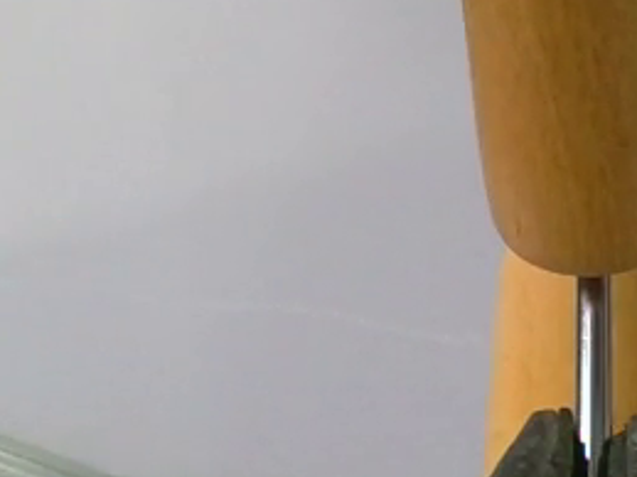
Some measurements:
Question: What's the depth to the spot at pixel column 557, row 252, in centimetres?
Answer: Around 12.9 centimetres

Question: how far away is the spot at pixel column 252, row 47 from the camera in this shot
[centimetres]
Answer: Around 71.5 centimetres

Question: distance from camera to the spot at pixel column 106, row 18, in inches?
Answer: Around 29.0 inches

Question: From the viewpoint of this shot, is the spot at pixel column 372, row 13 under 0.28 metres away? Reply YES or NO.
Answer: NO

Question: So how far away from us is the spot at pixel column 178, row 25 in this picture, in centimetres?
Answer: Around 72.4 centimetres

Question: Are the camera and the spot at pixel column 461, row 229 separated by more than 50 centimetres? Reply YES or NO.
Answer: YES

